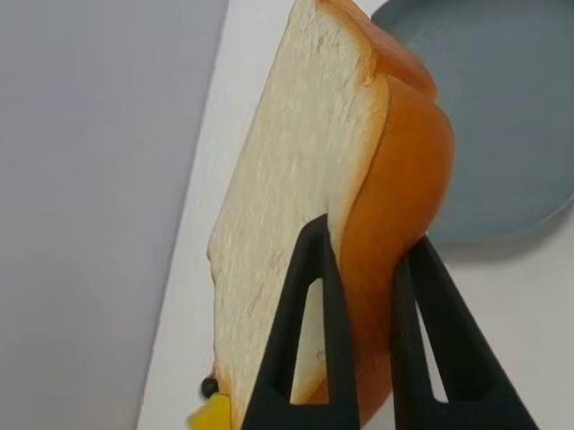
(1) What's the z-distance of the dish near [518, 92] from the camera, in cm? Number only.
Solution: 27.2
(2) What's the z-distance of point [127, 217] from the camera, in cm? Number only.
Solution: 39.7
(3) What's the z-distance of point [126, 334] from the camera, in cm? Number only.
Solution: 40.7
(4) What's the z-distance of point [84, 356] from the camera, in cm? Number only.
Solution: 38.5
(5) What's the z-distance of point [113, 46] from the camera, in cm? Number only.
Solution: 37.5
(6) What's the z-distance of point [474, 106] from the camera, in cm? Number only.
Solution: 28.6
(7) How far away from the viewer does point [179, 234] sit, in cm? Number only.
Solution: 42.8
